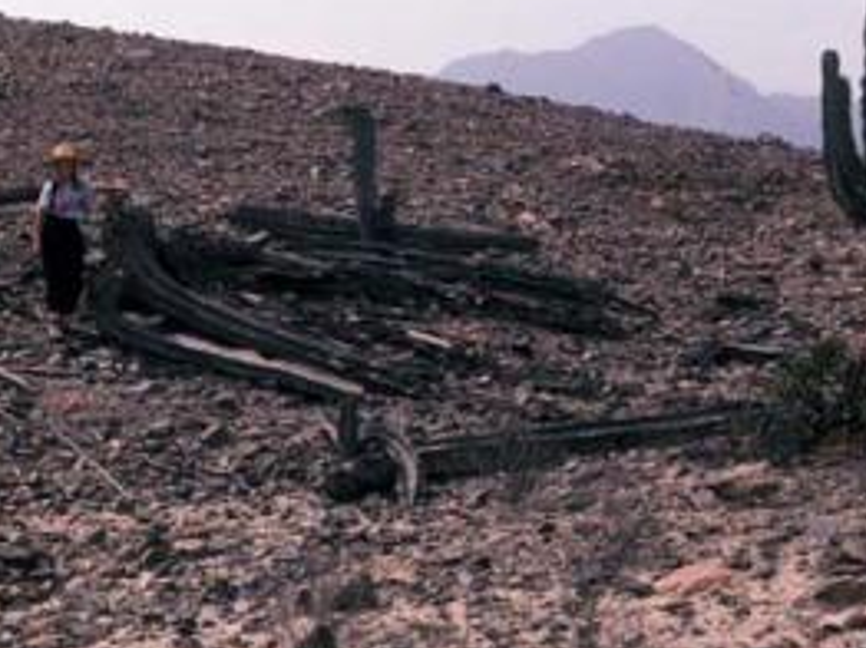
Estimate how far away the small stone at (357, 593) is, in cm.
695.5
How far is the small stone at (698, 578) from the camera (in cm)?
691.4
